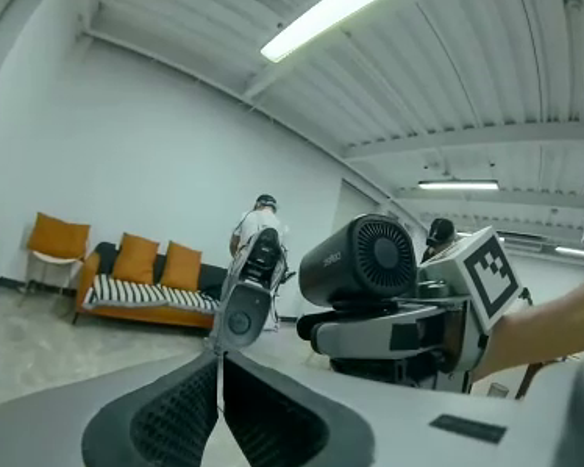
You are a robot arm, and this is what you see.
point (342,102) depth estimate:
2.8 m
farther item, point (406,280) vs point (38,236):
point (38,236)
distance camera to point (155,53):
1.9 m
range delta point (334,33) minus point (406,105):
-1.0 m
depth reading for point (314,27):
1.4 m
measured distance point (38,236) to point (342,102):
3.6 m
